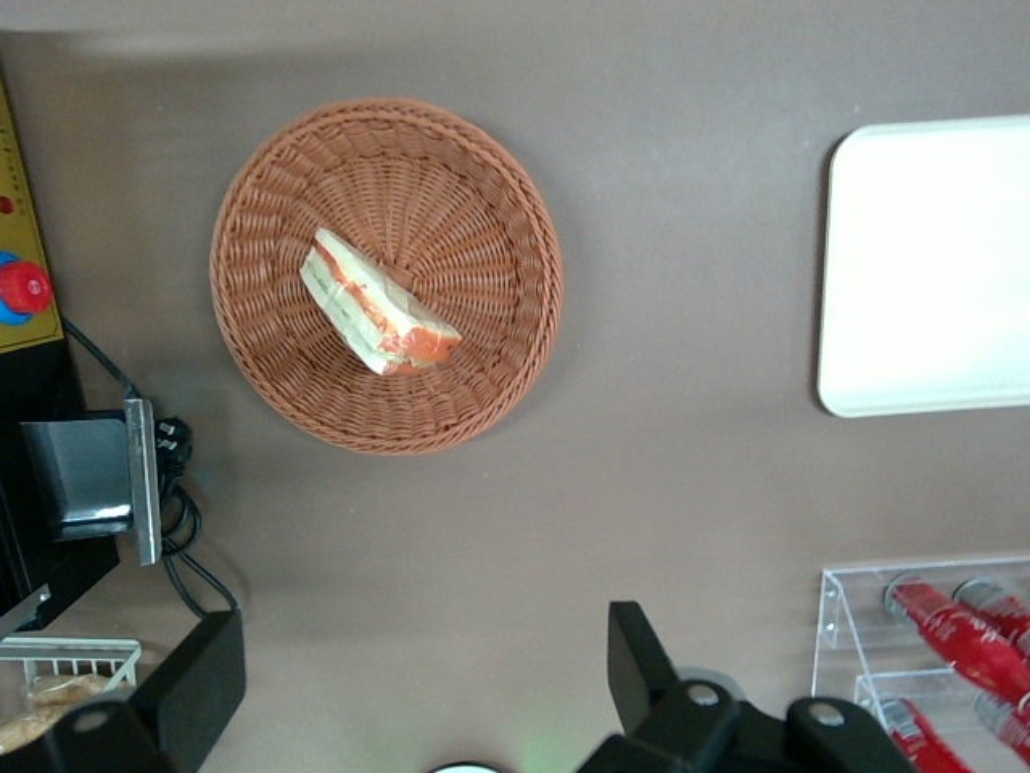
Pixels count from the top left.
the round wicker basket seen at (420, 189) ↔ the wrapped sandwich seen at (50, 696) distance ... 637 mm
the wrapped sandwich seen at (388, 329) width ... 60 mm
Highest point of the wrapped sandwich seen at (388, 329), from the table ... 101 mm
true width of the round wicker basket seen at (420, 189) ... 292 mm
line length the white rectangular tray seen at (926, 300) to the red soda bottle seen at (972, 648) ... 314 mm
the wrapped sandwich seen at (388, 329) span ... 144 mm
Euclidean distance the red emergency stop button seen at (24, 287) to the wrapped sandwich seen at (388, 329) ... 311 mm
